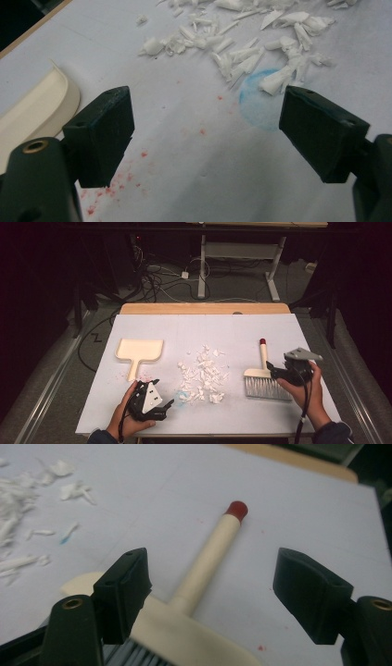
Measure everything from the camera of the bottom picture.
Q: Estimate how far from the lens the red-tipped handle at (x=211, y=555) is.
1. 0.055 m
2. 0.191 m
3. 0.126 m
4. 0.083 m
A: 2
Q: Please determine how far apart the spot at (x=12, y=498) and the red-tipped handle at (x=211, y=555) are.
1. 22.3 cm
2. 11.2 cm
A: 1
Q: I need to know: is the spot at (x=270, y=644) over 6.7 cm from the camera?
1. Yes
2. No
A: 1
